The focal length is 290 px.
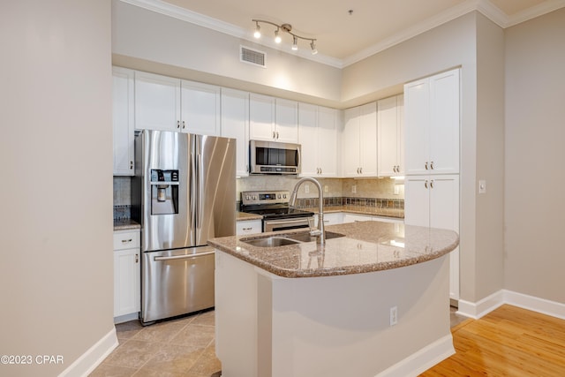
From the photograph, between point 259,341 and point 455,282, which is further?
point 455,282

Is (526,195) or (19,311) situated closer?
(19,311)

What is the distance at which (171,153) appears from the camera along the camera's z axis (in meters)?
2.76

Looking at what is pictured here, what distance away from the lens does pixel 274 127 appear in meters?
3.88

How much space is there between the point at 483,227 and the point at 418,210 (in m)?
0.62

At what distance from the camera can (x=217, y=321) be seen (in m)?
1.89

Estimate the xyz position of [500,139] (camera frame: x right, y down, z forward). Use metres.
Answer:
(2.31, -0.51, 3.10)

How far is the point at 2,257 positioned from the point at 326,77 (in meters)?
3.74

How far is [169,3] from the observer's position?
277cm

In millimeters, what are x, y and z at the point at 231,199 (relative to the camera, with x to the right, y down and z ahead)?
(-542, 113, 3137)

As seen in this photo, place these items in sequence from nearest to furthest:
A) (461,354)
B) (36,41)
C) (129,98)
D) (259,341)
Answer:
(259,341)
(36,41)
(461,354)
(129,98)

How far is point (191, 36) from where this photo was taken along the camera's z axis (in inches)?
117

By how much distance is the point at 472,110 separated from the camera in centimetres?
278

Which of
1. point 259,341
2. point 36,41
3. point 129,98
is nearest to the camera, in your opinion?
point 259,341

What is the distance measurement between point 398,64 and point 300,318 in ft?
10.4

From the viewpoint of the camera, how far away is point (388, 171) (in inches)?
153

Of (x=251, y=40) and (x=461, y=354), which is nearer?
(x=461, y=354)

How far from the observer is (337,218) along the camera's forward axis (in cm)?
414

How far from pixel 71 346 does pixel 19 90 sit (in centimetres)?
156

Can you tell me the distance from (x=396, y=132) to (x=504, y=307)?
2.25 m

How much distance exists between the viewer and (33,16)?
1655mm

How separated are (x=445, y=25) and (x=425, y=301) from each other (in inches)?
107

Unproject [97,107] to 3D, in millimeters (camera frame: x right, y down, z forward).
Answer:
(-1345, -591, 2137)
